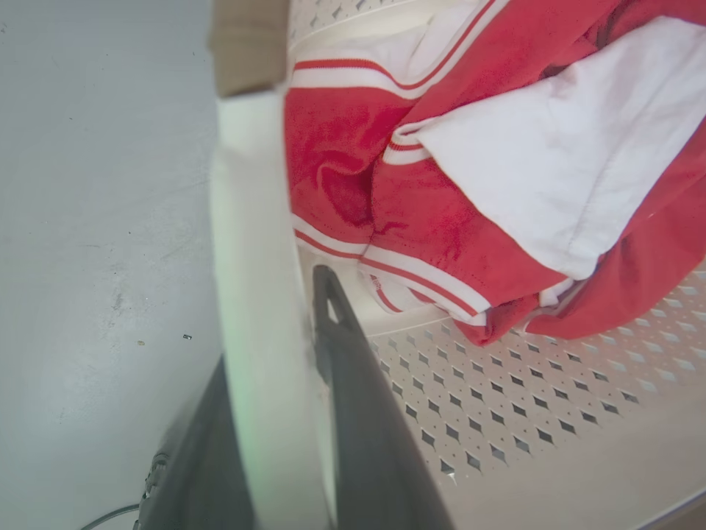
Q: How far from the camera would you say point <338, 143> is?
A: 19.3 cm
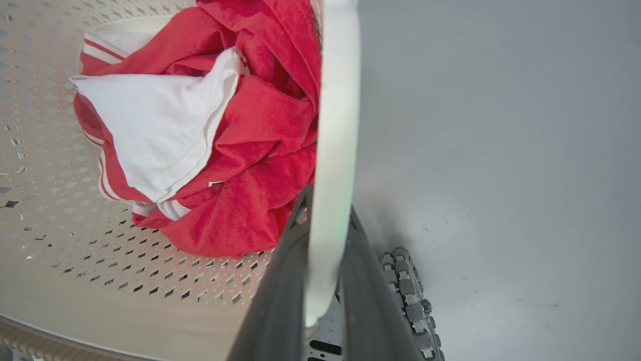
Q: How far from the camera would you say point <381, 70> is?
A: 37.4 cm
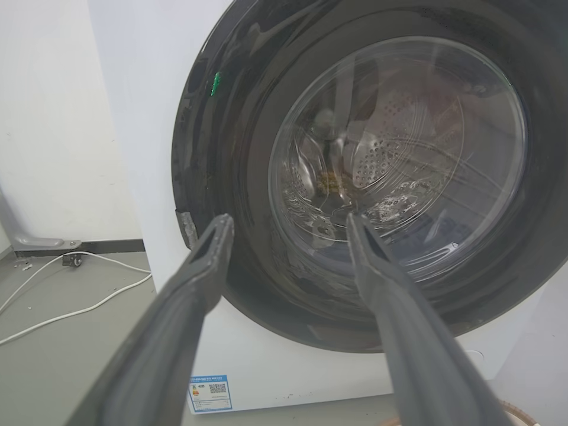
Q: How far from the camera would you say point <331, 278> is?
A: 39.8 cm
